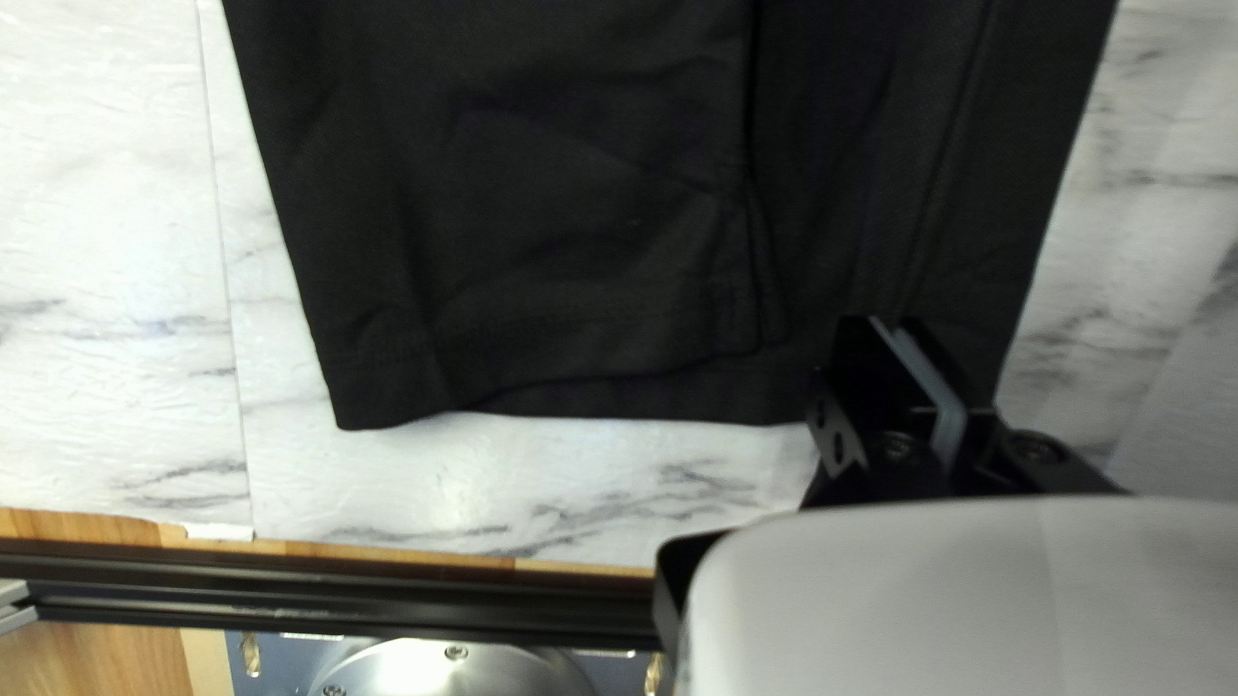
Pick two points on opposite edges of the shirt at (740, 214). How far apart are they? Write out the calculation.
Physical span ≈ 21.8 cm
Opposite edges: (278, 214), (1048, 214)
Span in pixels = 1048 - 278 = 770 px
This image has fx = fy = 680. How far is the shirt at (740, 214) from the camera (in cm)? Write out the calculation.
Distance = focal length * physical span / span in pixels = 680 * 21.8 / 770 = 19.3 cm
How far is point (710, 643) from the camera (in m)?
0.069
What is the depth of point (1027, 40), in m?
0.179
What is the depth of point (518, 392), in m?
0.220
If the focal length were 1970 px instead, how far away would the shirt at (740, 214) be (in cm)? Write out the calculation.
Distance = focal length * physical span / span in pixels = 1970 * 21.8 / 770 = 55.8 cm
